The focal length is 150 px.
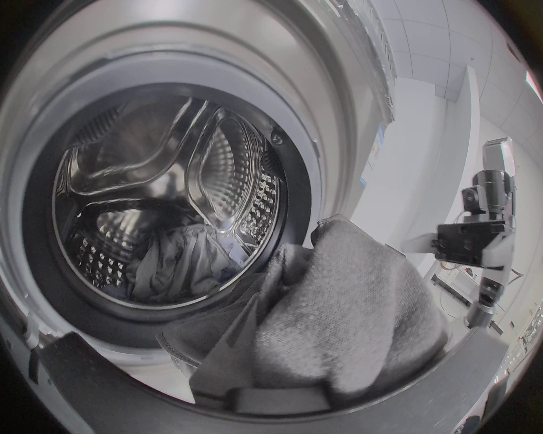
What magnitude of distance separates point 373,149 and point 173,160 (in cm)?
39.9

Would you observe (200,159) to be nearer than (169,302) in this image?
No

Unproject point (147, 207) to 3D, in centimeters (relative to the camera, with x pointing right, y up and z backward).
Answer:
(-29.1, 2.1, -28.4)

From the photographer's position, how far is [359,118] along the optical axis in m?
0.142

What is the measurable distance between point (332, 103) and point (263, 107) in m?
0.083

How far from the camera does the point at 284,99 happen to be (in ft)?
0.281

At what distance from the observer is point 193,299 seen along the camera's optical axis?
0.734ft

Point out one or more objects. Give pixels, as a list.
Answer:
- drum [226,164]

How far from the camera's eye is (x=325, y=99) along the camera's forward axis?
10.6 centimetres

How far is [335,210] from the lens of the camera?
0.742 ft

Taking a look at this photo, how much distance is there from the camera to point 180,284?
0.227 metres

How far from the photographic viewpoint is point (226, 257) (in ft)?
0.993

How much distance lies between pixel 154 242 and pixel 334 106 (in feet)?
1.075

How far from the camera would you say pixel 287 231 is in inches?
8.57

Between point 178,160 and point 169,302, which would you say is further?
point 178,160

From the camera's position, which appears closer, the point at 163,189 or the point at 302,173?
the point at 302,173

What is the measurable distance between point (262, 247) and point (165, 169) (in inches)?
10.58

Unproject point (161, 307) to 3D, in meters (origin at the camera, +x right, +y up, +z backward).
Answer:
(-0.179, -0.148, -0.181)
